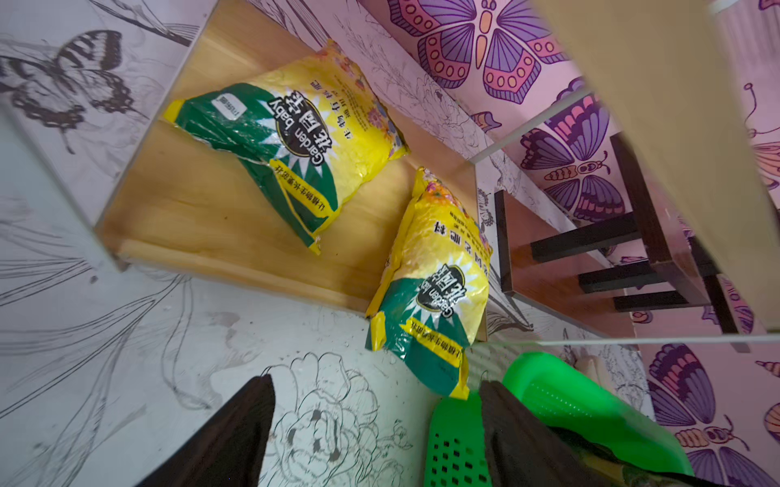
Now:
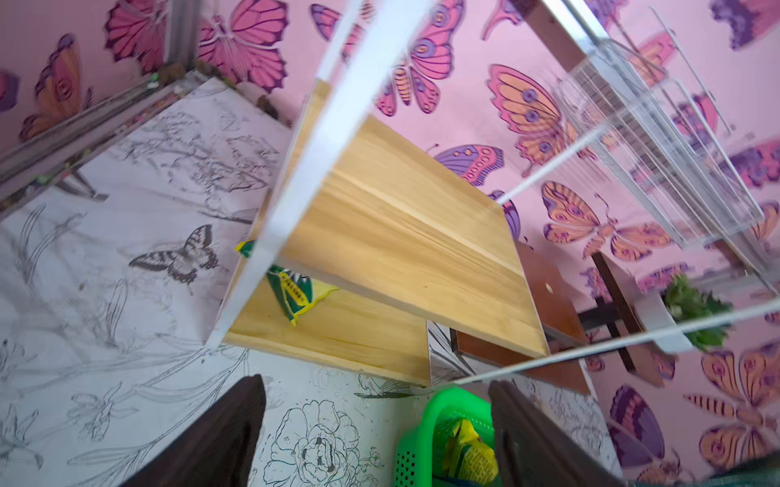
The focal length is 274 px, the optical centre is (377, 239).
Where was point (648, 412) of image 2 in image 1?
[702, 373]
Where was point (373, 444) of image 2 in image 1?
[398, 416]
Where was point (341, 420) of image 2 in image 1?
[352, 383]
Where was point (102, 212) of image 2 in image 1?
out of view
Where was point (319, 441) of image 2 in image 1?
[317, 415]
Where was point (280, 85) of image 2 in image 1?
out of view
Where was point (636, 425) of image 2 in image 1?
[681, 385]
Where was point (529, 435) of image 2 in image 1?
on the gripper
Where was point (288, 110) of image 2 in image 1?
out of view
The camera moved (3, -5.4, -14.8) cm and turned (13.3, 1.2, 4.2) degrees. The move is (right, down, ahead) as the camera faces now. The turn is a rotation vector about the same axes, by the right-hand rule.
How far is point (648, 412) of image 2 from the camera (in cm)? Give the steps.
In image 1: (702, 373)
Lens distortion: small, but non-square pixels can throw off triangulation
Estimated depth ≈ 66.0 cm
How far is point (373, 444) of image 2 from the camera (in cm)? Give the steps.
In image 1: (398, 416)
Lens distortion: small, but non-square pixels can throw off triangulation
Estimated depth ≈ 33.4 cm
